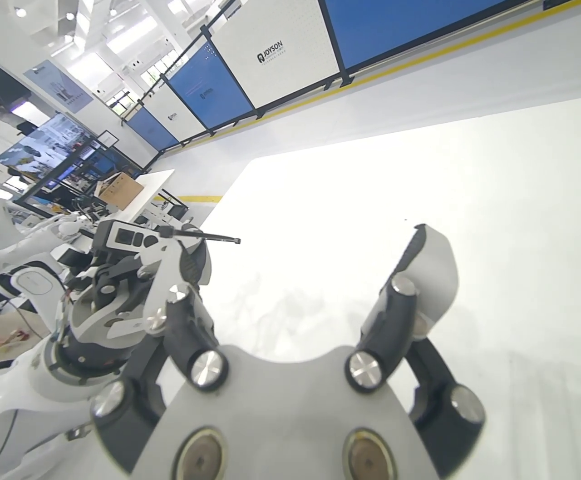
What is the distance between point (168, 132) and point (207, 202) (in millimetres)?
2684

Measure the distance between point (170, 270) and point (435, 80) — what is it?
209.5 centimetres

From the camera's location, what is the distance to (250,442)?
0.166ft

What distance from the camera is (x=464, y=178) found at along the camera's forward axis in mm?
298

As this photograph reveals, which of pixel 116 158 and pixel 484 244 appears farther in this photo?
pixel 116 158

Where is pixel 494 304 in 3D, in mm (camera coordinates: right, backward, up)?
(196, -210, -83)

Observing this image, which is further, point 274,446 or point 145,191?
point 145,191

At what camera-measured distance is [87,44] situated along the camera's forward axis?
344.1 cm

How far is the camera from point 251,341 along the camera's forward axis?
0.321 meters

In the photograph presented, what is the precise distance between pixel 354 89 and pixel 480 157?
7.165 feet

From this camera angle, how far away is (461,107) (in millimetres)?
1274

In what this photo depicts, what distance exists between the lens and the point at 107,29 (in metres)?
3.518

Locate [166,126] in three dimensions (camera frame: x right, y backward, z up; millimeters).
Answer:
(-2673, -3869, 1892)

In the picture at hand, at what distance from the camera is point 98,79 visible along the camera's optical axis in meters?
3.671

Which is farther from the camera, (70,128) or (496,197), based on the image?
(70,128)

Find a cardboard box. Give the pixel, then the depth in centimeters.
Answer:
(118, 191), 136.2 centimeters

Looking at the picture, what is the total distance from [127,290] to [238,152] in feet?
8.955

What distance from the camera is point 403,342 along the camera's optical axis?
0.227 feet
